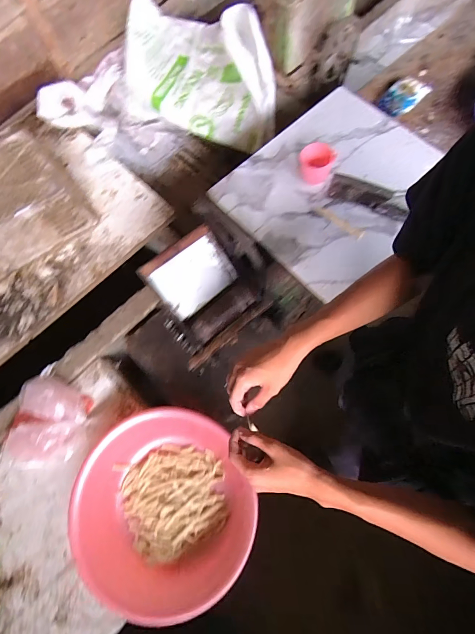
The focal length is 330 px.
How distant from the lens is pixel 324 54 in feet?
3.785

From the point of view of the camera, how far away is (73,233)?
109.0 centimetres

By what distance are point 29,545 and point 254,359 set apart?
74.7 cm

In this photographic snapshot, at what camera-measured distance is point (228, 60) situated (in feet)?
4.188

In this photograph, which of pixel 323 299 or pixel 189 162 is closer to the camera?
pixel 323 299

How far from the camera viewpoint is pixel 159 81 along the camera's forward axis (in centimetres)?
128.4

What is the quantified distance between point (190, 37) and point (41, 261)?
1052 millimetres

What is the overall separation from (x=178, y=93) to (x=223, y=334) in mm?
1036

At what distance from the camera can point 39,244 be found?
3.482ft

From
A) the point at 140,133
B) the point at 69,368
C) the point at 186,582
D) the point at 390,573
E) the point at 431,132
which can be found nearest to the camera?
the point at 186,582

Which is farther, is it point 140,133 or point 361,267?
point 140,133

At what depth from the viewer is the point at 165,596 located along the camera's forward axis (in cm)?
70.9

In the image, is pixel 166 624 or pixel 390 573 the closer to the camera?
pixel 166 624

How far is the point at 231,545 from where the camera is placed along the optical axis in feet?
2.465

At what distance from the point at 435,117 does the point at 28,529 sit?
1504mm

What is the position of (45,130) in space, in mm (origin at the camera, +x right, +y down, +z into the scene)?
(-721, -699, 1245)

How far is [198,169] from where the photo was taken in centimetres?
144.4

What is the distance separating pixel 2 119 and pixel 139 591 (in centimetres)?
168.1

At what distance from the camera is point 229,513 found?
80.8 cm

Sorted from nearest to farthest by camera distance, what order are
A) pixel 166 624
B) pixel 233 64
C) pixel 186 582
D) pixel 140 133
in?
pixel 166 624 → pixel 186 582 → pixel 233 64 → pixel 140 133

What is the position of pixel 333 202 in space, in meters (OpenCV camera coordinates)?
(0.233, -0.278, 0.807)

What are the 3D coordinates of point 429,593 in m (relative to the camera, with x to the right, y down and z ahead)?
(0.596, 0.858, 1.030)

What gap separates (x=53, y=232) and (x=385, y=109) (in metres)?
1.027
